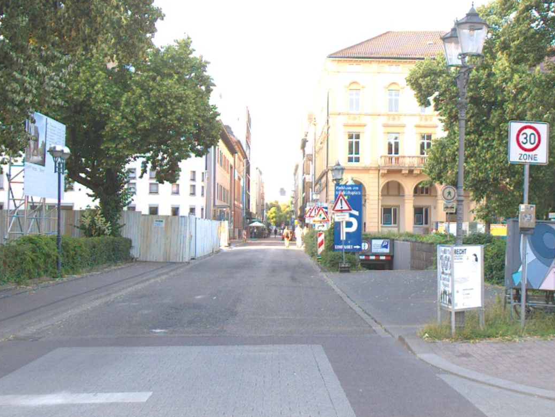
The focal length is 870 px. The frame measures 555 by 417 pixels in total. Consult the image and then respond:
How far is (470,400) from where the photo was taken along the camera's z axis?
8026 mm

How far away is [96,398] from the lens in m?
8.32

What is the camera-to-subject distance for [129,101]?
112 feet

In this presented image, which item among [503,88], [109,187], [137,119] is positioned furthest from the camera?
[503,88]

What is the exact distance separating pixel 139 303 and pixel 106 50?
26.2 feet

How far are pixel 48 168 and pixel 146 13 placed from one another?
600 inches

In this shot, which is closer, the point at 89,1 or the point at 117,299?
the point at 89,1

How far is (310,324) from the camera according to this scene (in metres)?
15.4

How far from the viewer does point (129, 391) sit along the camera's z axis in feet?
28.7

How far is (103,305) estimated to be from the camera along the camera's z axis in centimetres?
1941

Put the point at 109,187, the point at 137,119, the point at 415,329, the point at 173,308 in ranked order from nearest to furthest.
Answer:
1. the point at 415,329
2. the point at 173,308
3. the point at 137,119
4. the point at 109,187

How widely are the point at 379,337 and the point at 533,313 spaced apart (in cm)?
235

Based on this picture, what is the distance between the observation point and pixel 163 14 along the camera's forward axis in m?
15.6

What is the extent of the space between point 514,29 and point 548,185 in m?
25.2

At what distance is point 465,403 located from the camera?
26.2ft

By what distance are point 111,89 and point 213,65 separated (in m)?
6.50

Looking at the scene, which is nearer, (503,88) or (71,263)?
(71,263)

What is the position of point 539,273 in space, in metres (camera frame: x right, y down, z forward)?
(4.01, 0.95, 13.19)

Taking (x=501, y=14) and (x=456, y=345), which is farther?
(x=501, y=14)

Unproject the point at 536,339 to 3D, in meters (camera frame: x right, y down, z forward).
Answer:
(3.61, 1.75, 12.02)

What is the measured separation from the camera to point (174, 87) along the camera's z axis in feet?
113

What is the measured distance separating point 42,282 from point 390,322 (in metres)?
12.4

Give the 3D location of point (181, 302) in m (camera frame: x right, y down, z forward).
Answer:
(-2.19, 2.03, 19.83)
